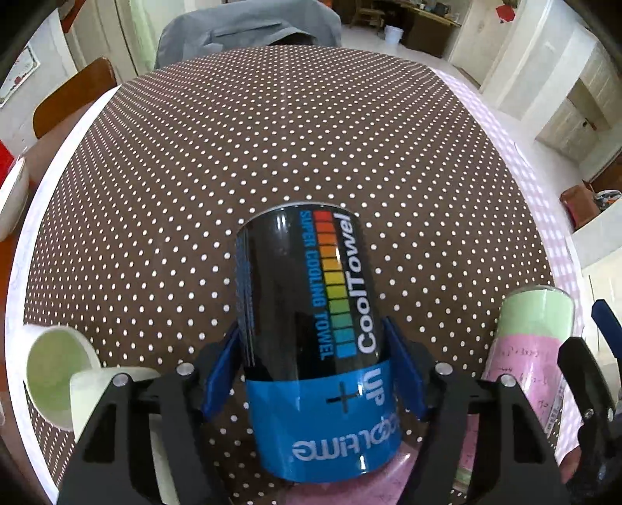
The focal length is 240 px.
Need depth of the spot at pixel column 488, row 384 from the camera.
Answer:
6.4 cm
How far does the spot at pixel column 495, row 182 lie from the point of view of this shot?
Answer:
19.7 cm
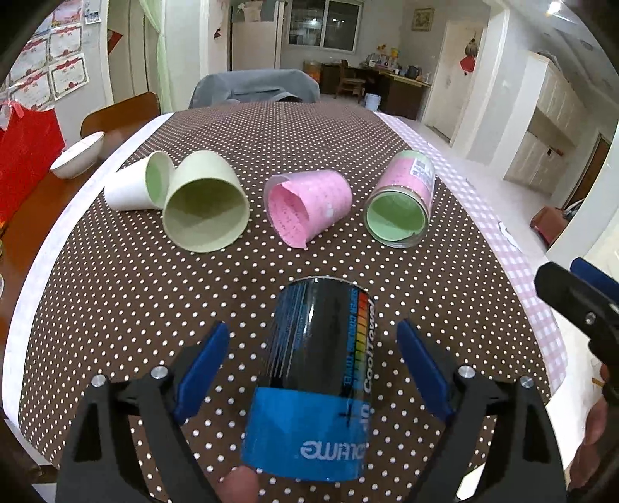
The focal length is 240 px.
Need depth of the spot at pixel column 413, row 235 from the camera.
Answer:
22.9 cm
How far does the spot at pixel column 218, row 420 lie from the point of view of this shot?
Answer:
12.5 cm
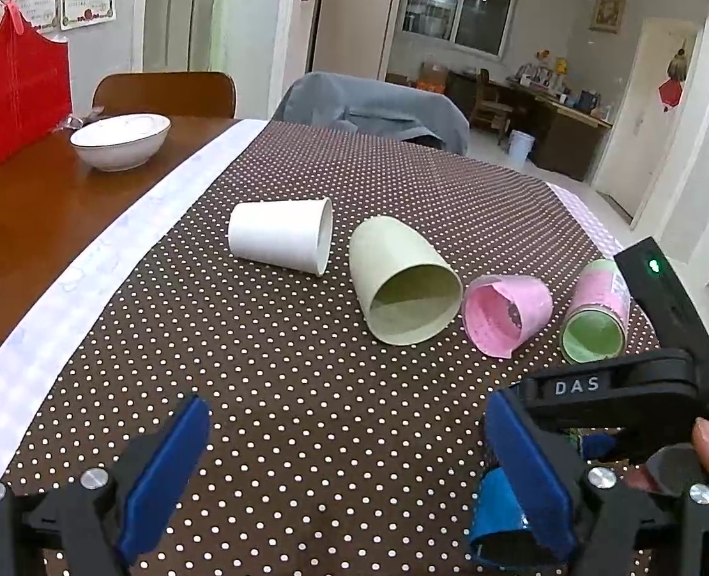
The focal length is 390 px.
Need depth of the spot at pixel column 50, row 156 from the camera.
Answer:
52.9 cm
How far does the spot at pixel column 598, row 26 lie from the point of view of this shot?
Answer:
318.0 cm
